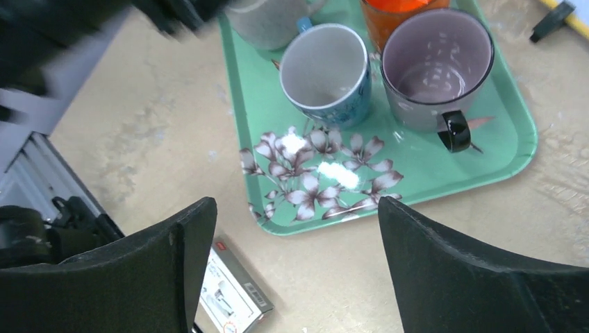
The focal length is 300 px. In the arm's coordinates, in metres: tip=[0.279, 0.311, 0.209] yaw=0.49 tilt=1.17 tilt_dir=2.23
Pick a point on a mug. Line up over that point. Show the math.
Mug: at (438, 52)
Going straight down, the gripper lands at: (363, 225)
Gap right in the picture ≈ 0.090 m
Gap up in the picture ≈ 0.166 m
Picture right, in the arm's axes = (cos(yaw), sin(yaw)) = (cos(0.49), sin(0.49)) = (0.882, 0.471)
Picture up, in the arm's axes = (-sin(yaw), cos(yaw)) = (-0.471, 0.882)
Move = gap right * picture right + gap up * picture up = 0.090 * (0.882, 0.471) + 0.166 * (-0.471, 0.882) = (0.001, 0.189) m
Goal = tip + move = (0.279, 0.311) + (0.001, 0.189) = (0.280, 0.500) m
Distance to move = sqrt(0.001^2 + 0.189^2) = 0.189 m
Lined up to begin with (within 0.02 m)? 0.189 >= 0.02, so no
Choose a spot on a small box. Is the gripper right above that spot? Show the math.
Small box: at (236, 304)
Going straight down, the gripper lands at: (363, 225)
Gap right in the picture ≈ -0.137 m
Gap up in the picture ≈ -0.085 m
Picture right, in the arm's axes = (cos(yaw), sin(yaw)) = (cos(0.49), sin(0.49)) = (0.882, 0.471)
Picture up, in the arm's axes = (-sin(yaw), cos(yaw)) = (-0.471, 0.882)
Move = gap right * picture right + gap up * picture up = -0.137 * (0.882, 0.471) + (-0.085) * (-0.471, 0.882) = (-0.081, -0.139) m
Goal = tip + move = (0.279, 0.311) + (-0.081, -0.139) = (0.198, 0.172) m
Distance to move = sqrt((-0.081)^2 + (-0.139)^2) = 0.161 m
Lined up (within 0.02 m)? 0.161 >= 0.02, so no
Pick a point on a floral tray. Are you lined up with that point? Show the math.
Floral tray: at (321, 173)
Going straight down, the gripper lands at: (363, 225)
Gap right in the picture ≈ -0.045 m
Gap up in the picture ≈ 0.062 m
Picture right, in the arm's axes = (cos(yaw), sin(yaw)) = (cos(0.49), sin(0.49)) = (0.882, 0.471)
Picture up, in the arm's axes = (-sin(yaw), cos(yaw)) = (-0.471, 0.882)
Move = gap right * picture right + gap up * picture up = -0.045 * (0.882, 0.471) + 0.062 * (-0.471, 0.882) = (-0.069, 0.033) m
Goal = tip + move = (0.279, 0.311) + (-0.069, 0.033) = (0.210, 0.344) m
Distance to move = sqrt((-0.069)^2 + 0.033^2) = 0.076 m
Lined up (within 0.02 m)? 0.076 >= 0.02, so no
